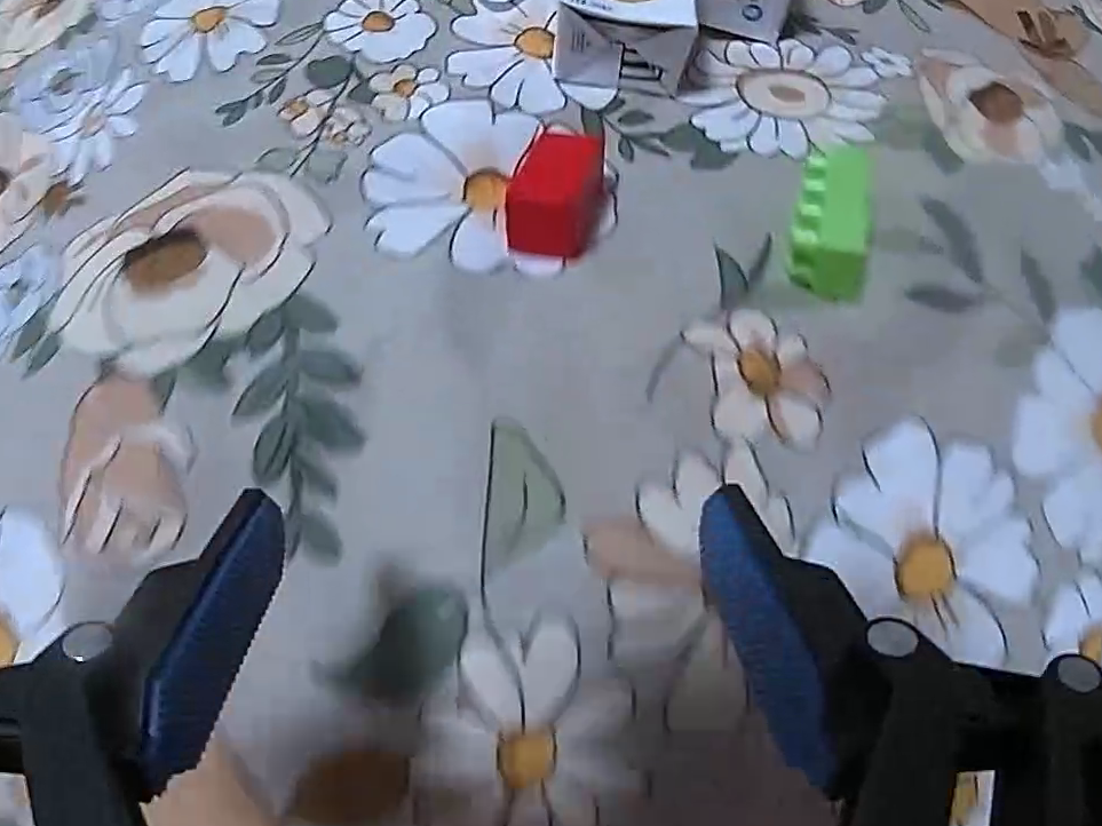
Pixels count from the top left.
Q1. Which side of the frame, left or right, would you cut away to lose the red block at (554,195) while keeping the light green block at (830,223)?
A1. left

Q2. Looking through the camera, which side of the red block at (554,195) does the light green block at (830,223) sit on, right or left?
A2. right

